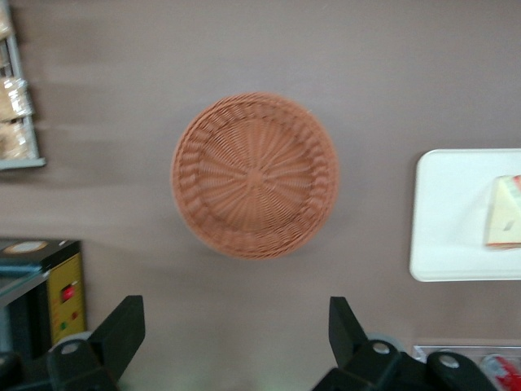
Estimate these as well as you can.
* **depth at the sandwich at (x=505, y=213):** 62 centimeters
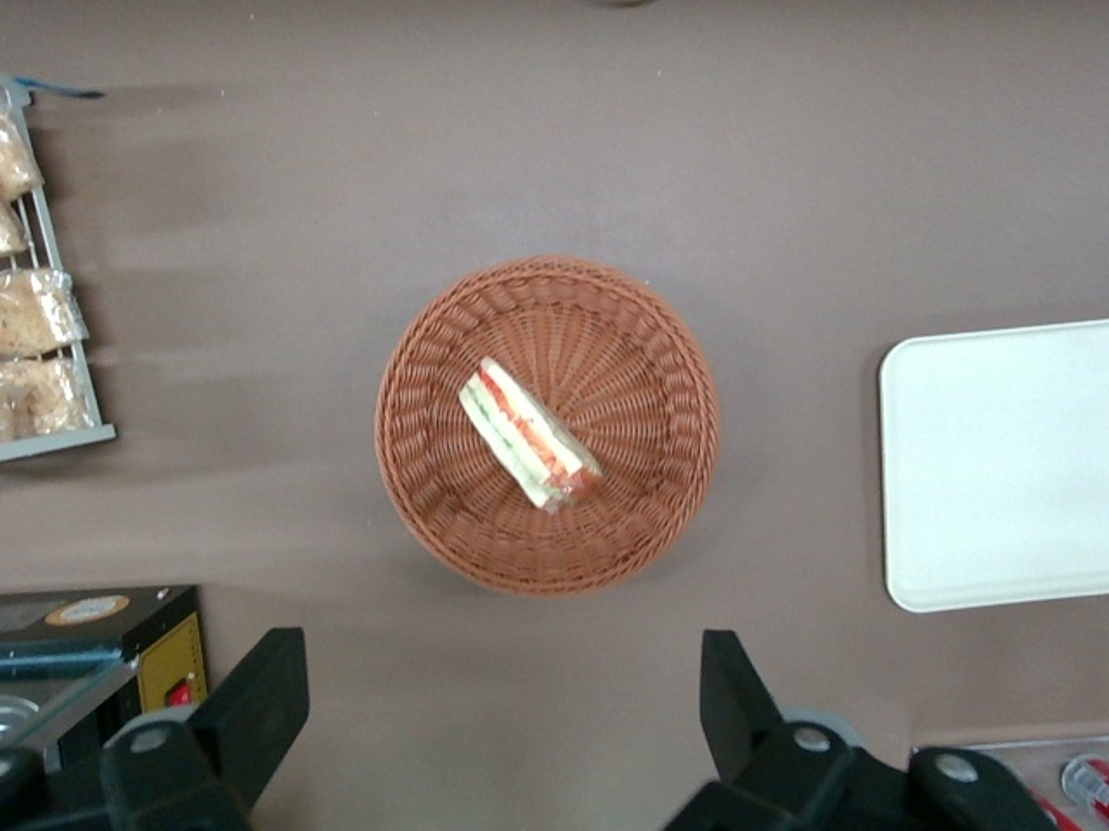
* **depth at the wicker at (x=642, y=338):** 59 centimeters
